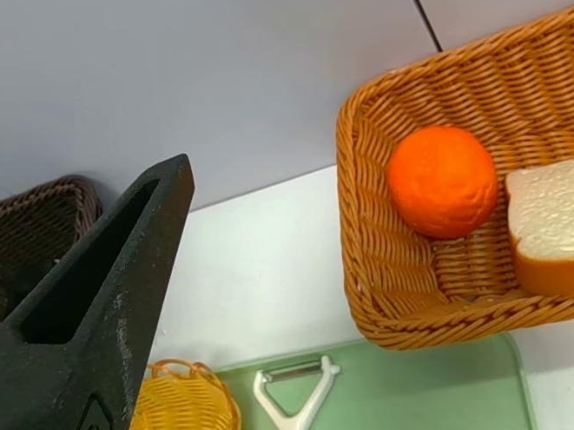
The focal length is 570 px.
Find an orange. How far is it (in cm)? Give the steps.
Position in the image: (442, 178)
Edges: (442, 126), (442, 238)
Span in the image = 238 - 126 = 112 px
True span ≈ 7.5 cm
Depth = focal length * true span / span in the image = 570 * 7.5 / 112 = 38.2 cm
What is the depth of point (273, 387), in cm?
43.9
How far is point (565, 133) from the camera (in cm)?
41.7
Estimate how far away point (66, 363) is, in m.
0.077
